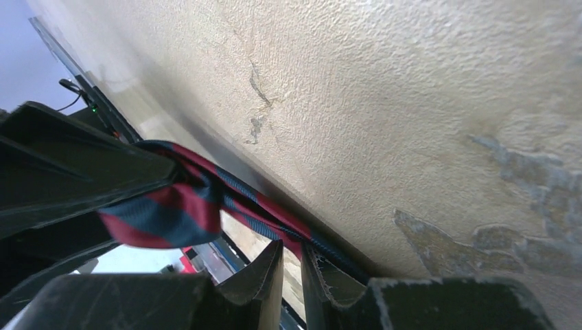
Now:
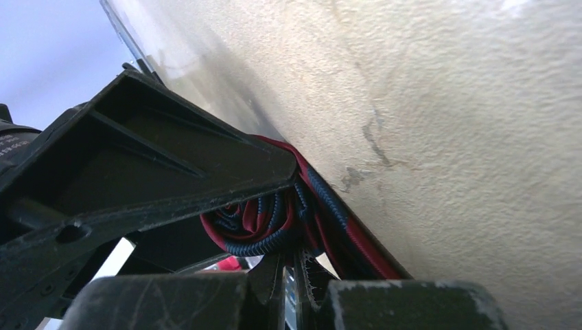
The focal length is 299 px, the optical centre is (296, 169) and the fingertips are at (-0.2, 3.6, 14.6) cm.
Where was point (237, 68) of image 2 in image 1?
[164, 59]
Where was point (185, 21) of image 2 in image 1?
[118, 25]
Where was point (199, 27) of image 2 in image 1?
[130, 28]
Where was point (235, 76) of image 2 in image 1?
[165, 66]
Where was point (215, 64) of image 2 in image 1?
[149, 61]
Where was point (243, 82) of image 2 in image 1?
[172, 70]
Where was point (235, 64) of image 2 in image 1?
[162, 56]
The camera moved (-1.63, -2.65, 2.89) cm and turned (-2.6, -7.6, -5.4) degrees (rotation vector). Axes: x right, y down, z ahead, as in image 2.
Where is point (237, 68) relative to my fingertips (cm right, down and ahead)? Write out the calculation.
Match in image 1: (164, 59)
Lens distortion: small
With the camera's turn undone = (164, 59) rotated by (2.6, 7.6, 5.4) degrees = (218, 39)
Disparity in y = 39 − 68 = -29 px
Pixels from centre = 39 − 169 = -130 px
Depth = (focal length × move down − pixels from centre × move ahead) / disparity = (299 × (-2.65) − (-130) × 2.89) / (-29) = (-792.35 − (-375.7)) / (-29) = -416.65 / (-29) = 14.4 cm
Right of the camera = (x − centre x) × depth / focal length = (237 − 296) × 14.4 / 299 = -2.8 cm
Down from the camera = (y − centre y) × depth / focal length = (68 − 169) × 14.4 / 299 = -4.9 cm
Offset = (right, down, depth) − fingertips = (-2.8, -4.9, 14.4) − (-0.2, 3.6, 14.6) = (-2.6, -8.5, -0.2) cm
Between the fingers? no
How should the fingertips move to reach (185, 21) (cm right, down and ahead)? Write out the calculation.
Match in image 1: (118, 25)
Lens distortion: small, but the shift is too small to rely on once the turn is undone
Estimated depth ≈ 16.9 cm
Right of the camera = (x − centre x) × depth / focal length = (185 − 296) × 16.9 / 299 = -6.3 cm
Down from the camera = (y − centre y) × depth / focal length = (21 − 169) × 16.9 / 299 = -8.4 cm
Offset = (right, down, depth) − fingertips = (-6.3, -8.4, 16.9) − (-0.2, 3.6, 14.6) = (-6.1, -12.0, 2.3) cm
Between the fingers? no
